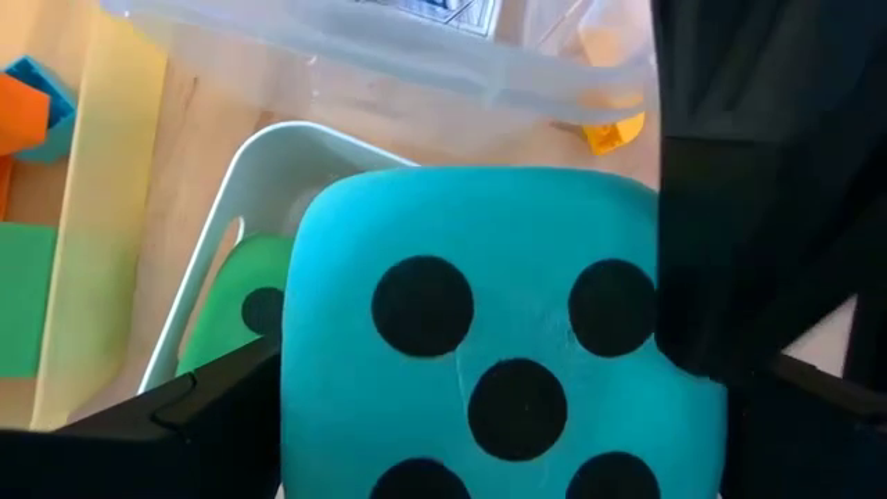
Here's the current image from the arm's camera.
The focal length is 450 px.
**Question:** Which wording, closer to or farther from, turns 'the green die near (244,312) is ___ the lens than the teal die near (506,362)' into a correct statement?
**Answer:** farther from

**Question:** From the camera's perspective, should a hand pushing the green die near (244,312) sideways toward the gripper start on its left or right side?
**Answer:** left

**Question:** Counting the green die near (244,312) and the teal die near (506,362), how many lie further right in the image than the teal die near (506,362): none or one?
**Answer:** none

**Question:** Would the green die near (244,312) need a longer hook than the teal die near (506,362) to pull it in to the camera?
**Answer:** yes

